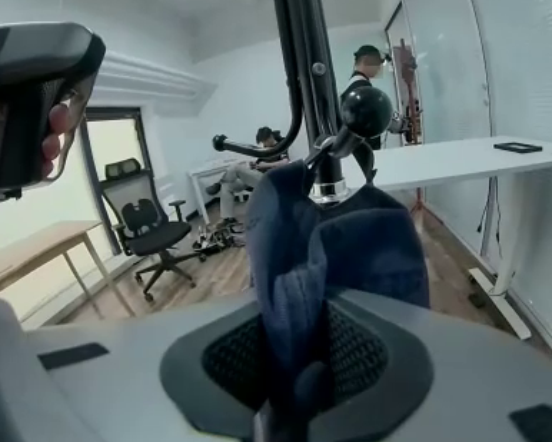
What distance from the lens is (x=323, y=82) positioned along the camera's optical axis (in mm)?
157

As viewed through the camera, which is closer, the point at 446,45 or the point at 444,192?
the point at 446,45

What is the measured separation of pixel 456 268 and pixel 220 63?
4.00 m

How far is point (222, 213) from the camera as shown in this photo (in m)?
2.98

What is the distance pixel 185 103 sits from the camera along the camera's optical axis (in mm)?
3191

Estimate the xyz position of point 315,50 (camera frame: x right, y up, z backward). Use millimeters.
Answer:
(31, 144, -147)

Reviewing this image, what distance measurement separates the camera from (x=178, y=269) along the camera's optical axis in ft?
6.43

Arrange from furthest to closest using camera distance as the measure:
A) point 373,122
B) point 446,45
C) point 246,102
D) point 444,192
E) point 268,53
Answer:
point 246,102 → point 268,53 → point 444,192 → point 446,45 → point 373,122

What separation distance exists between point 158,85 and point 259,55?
1.56m

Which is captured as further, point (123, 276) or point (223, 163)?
point (223, 163)

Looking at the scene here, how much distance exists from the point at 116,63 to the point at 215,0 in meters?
1.84

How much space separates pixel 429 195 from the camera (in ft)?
6.41

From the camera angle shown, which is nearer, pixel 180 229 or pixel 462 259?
pixel 462 259

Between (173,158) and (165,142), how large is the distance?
0.27 metres

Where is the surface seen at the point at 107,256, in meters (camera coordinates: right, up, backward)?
(-2.104, -0.515, -2.447)

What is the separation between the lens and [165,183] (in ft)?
9.74

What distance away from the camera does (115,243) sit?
2476 mm

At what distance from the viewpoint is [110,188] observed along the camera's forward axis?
5.710 ft

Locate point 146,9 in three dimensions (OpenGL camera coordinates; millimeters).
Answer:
(-1956, 2801, -1935)

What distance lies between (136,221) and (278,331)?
228.8 centimetres

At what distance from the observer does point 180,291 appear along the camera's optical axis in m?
1.83

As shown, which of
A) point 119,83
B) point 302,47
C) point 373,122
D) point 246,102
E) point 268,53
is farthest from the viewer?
point 246,102

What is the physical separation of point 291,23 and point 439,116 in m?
1.96
